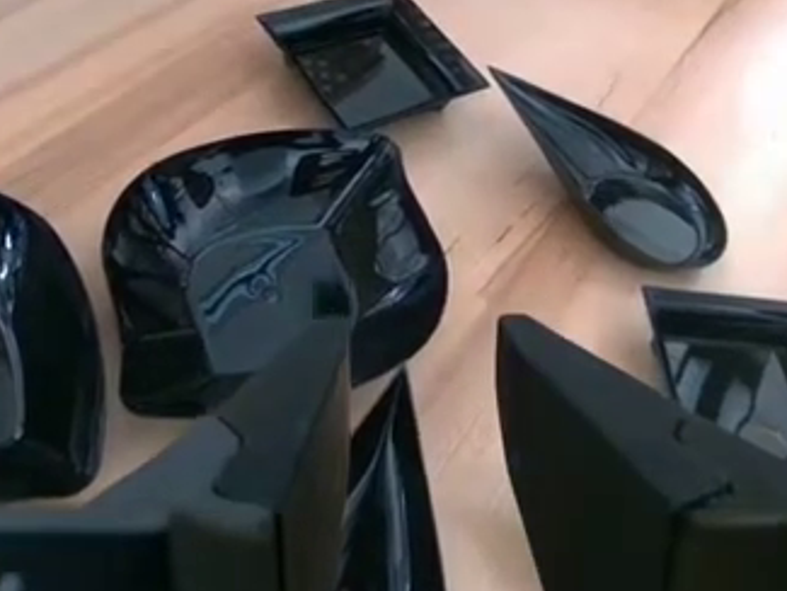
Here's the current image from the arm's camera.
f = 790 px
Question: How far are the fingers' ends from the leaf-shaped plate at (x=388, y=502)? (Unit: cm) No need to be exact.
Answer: The leaf-shaped plate at (x=388, y=502) lies roughly 8 centimetres from the fingertips.

